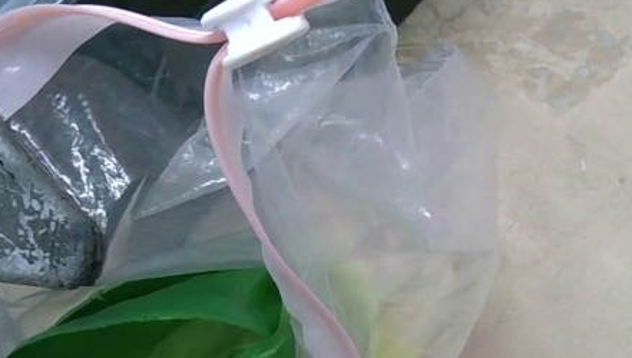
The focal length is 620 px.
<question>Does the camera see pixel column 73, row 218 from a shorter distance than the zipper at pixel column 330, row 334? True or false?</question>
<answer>true</answer>
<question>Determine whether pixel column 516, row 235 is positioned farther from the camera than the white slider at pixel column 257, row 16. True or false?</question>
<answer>true</answer>
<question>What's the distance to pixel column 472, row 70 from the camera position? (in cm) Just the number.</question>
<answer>48.7</answer>
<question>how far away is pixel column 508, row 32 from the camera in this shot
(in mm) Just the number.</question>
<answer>507</answer>
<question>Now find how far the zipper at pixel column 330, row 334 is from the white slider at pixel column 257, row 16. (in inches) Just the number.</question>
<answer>2.8</answer>
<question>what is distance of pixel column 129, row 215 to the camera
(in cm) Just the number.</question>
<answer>12.3</answer>
